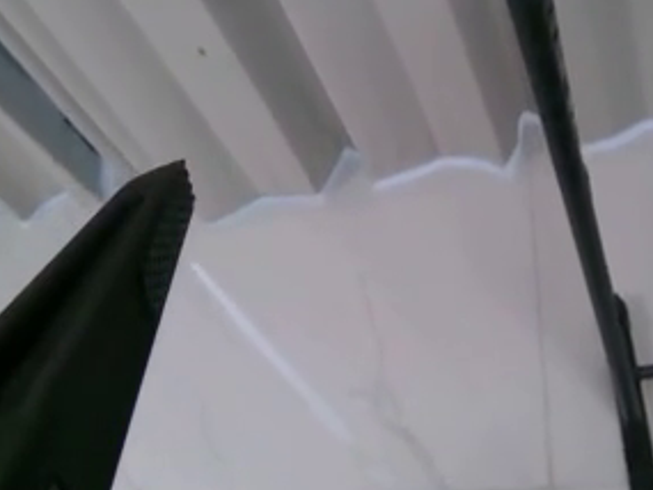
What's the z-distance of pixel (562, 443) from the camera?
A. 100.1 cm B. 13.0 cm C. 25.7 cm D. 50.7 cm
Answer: A
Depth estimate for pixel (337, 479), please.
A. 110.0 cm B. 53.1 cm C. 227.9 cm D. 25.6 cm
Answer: A
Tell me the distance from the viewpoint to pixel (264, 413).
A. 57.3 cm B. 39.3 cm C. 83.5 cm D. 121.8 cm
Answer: D
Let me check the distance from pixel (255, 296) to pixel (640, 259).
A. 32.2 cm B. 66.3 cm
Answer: B
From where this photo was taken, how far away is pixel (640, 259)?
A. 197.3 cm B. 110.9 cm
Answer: B
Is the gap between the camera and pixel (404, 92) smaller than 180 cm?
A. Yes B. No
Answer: A
